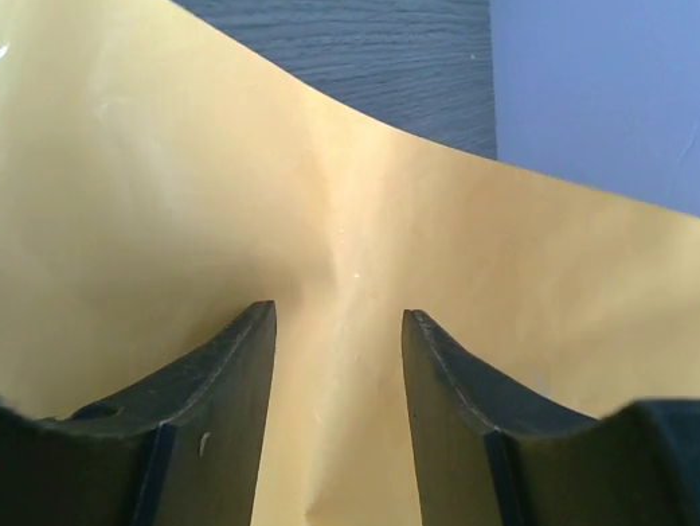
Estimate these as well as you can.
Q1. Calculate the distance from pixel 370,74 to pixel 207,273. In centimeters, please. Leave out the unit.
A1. 11.2

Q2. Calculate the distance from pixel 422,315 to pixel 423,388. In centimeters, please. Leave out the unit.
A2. 2.8

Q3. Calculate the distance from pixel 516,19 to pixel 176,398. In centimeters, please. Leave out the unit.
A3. 33.0

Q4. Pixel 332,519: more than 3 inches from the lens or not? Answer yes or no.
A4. Yes

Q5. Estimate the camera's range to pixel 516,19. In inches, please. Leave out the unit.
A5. 12.9

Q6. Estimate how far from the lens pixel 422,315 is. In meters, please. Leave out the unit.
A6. 0.137

